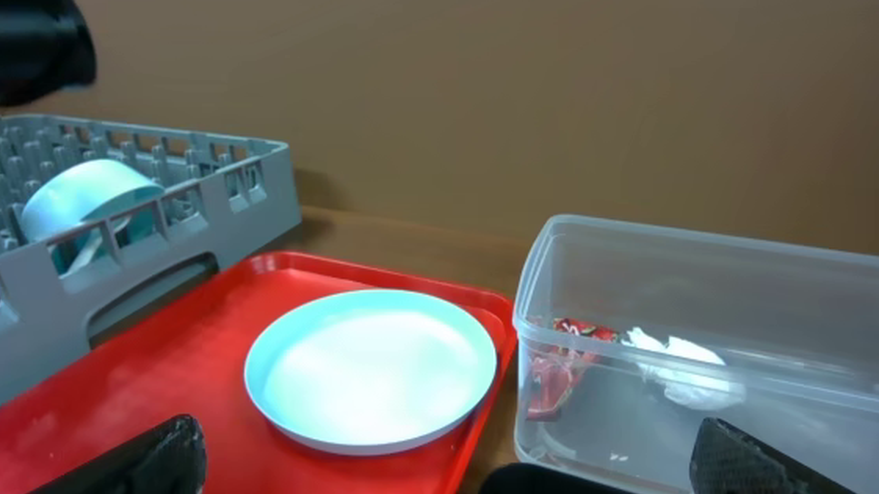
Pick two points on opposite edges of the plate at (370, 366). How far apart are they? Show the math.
Actual size ≈ 18.1 cm
Edge pixels: (245, 372), (494, 372)
Apparent size = 494 − 245 = 249 px
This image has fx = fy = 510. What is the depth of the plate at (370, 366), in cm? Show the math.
Depth = focal length × actual size / apparent size = 510 × 18.1 / 249 = 37.1 cm
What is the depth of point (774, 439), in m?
0.256
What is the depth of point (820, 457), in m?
0.252
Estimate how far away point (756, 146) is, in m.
0.514
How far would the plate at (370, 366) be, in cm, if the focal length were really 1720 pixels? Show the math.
Depth = focal length × actual size / apparent size = 1720 × 18.1 / 249 = 125.0 cm
